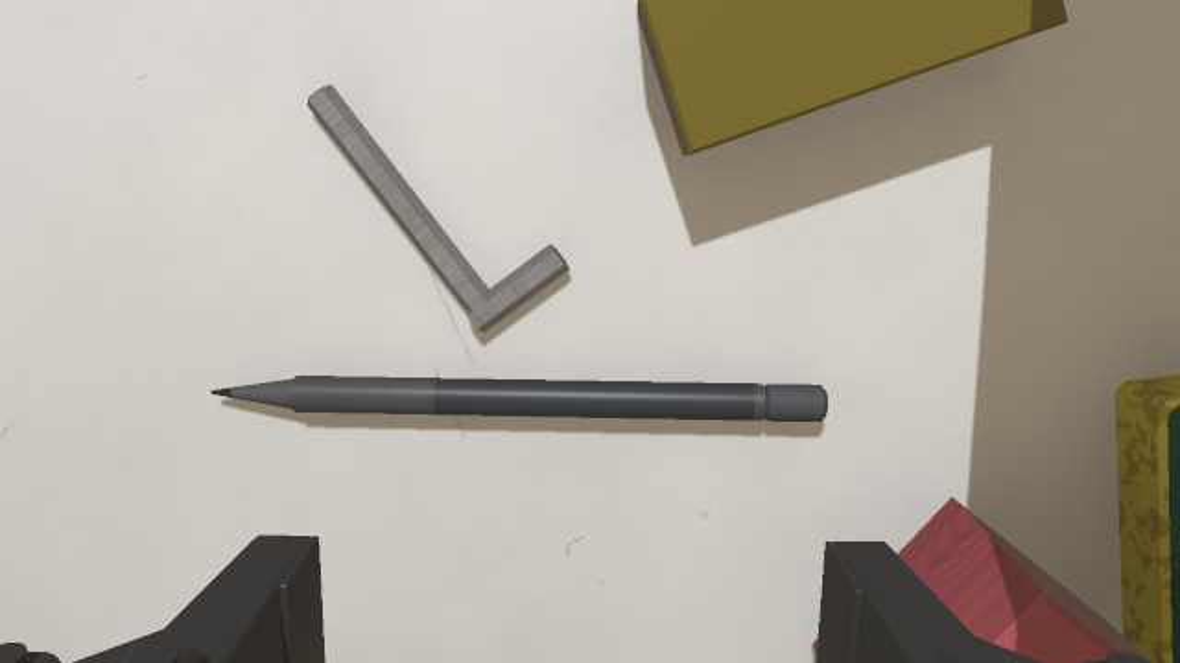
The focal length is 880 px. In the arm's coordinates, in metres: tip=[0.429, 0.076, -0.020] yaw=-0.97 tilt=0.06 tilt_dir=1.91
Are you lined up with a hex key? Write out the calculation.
Hex key: at (426, 227)
Going straight down, the gripper lands at: (590, 459)
Error right in the picture: about -0.033 m
Error up in the picture: about 0.048 m
Picture right, in the arm's axes = (cos(yaw), sin(yaw)) = (cos(-0.97), sin(-0.97)) = (0.565, -0.825)
Picture up, in the arm's axes = (-sin(yaw), cos(yaw)) = (0.825, 0.565)
Move = error right * picture right + error up * picture up = -0.033 * (0.565, -0.825) + 0.048 * (0.825, 0.565) = (0.021, 0.054) m
Goal = tip + move = (0.429, 0.076) + (0.021, 0.054) = (0.450, 0.130) m
Distance to move = sqrt(0.021^2 + 0.054^2) = 0.058 m
Lined up (within 0.02 m)? 0.058 >= 0.02, so no
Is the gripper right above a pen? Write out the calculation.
Pen: at (541, 398)
Going straight down, the gripper lands at: (590, 459)
Error right in the picture: about -0.010 m
Error up in the picture: about 0.015 m
Picture right, in the arm's axes = (cos(yaw), sin(yaw)) = (cos(-0.97), sin(-0.97)) = (0.565, -0.825)
Picture up, in the arm's axes = (-sin(yaw), cos(yaw)) = (0.825, 0.565)
Move = error right * picture right + error up * picture up = -0.010 * (0.565, -0.825) + 0.015 * (0.825, 0.565) = (0.007, 0.017) m
Goal = tip + move = (0.429, 0.076) + (0.007, 0.017) = (0.436, 0.093) m
Distance to move = sqrt(0.007^2 + 0.017^2) = 0.018 m
Lined up (within 0.02 m)? 0.018 < 0.02, so yes
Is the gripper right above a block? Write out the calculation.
Block: at (810, 54)
Going straight down, the gripper lands at: (590, 459)
Error right in the picture: about 0.036 m
Error up in the picture: about 0.079 m
Picture right, in the arm's axes = (cos(yaw), sin(yaw)) = (cos(-0.97), sin(-0.97)) = (0.565, -0.825)
Picture up, in the arm's axes = (-sin(yaw), cos(yaw)) = (0.825, 0.565)
Move = error right * picture right + error up * picture up = 0.036 * (0.565, -0.825) + 0.079 * (0.825, 0.565) = (0.086, 0.015) m
Goal = tip + move = (0.429, 0.076) + (0.086, 0.015) = (0.515, 0.091) m
Distance to move = sqrt(0.086^2 + 0.015^2) = 0.087 m
Lined up (within 0.02 m)? 0.087 >= 0.02, so no
